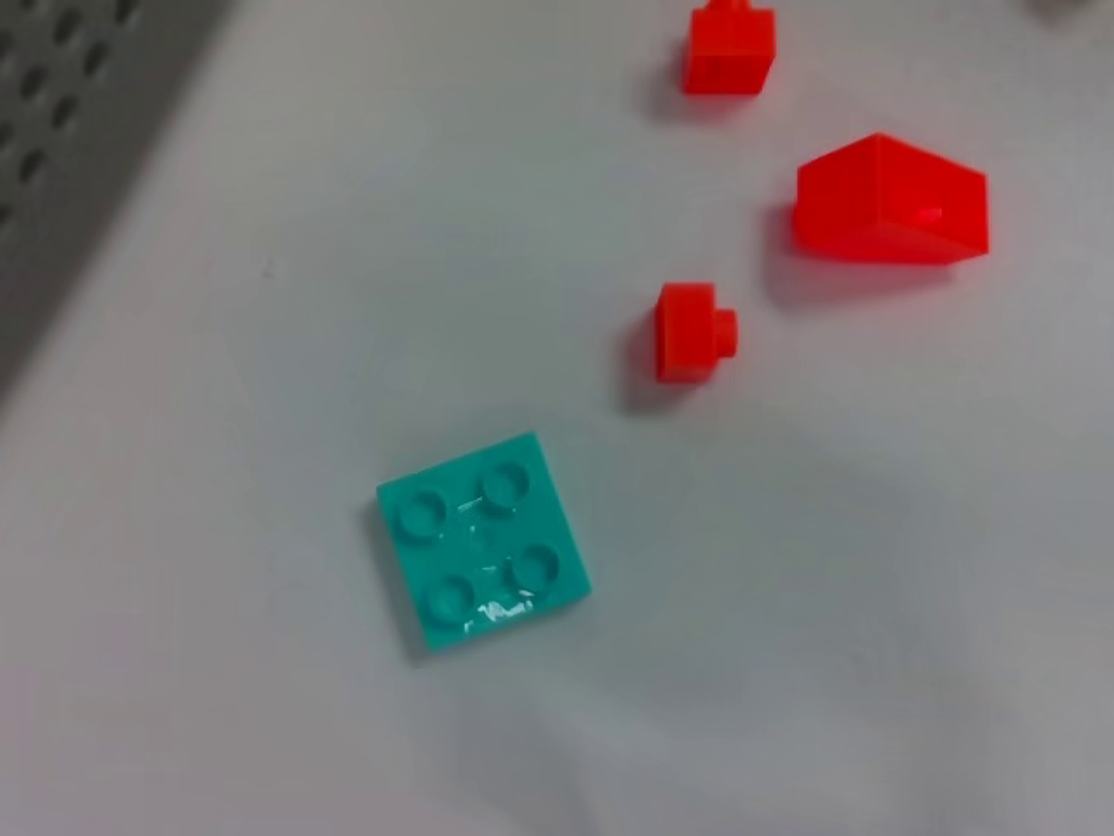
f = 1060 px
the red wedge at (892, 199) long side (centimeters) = 3.5
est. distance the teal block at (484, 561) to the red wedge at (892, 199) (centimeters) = 9.6
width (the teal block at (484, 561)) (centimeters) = 3.2
